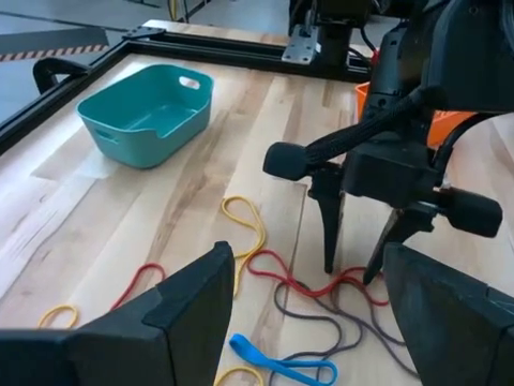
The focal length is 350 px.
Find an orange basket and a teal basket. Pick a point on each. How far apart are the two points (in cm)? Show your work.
Orange basket: pixel (441, 122), depth ≈ 43.1 cm
Teal basket: pixel (146, 114), depth ≈ 47.7 cm
Offset in the image plane ≈ 38.6 cm
Depth offset = 47.7 - 43.1 = 4.6 cm
Distance = √(offset in the image plane² + depth offset²) = √(38.6² + 4.6²) = 38.9 cm
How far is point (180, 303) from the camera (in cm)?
6.7
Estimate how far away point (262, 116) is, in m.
0.502
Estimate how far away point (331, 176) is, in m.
0.284
